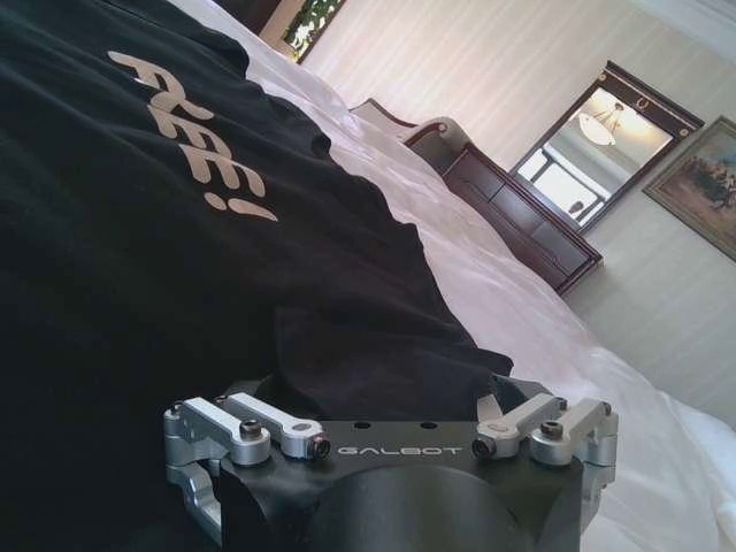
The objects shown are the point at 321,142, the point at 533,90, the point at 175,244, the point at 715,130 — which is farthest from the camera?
the point at 533,90

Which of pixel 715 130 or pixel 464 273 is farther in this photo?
pixel 715 130

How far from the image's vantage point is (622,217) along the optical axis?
302.4 centimetres

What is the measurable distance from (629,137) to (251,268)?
11.312ft

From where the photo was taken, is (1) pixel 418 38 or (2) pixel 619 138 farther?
(1) pixel 418 38

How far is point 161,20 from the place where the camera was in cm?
39.8

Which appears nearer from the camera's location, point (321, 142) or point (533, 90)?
point (321, 142)

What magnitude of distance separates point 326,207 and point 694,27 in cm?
366.9

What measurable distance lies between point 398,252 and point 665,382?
3200 millimetres

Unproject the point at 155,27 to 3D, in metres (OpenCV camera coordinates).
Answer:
(-0.172, -0.210, 0.370)

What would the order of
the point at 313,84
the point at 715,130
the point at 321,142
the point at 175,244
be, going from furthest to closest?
1. the point at 715,130
2. the point at 313,84
3. the point at 321,142
4. the point at 175,244

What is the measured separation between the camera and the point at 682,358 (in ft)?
9.276

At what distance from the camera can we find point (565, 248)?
2745mm

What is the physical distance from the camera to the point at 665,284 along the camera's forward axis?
2.890m

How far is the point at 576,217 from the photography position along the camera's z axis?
312.3 centimetres

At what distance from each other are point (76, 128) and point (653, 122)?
11.560 feet

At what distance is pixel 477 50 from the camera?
3542 millimetres

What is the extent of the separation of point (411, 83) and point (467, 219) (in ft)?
10.363

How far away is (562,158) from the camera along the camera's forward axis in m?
3.179

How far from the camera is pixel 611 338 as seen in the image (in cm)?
302.2

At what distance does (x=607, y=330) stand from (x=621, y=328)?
0.277ft

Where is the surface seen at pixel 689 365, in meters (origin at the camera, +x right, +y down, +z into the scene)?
(2.053, 0.541, 2.809)

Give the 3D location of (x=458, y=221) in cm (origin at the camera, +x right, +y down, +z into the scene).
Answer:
(18.2, -11.1, 86.1)
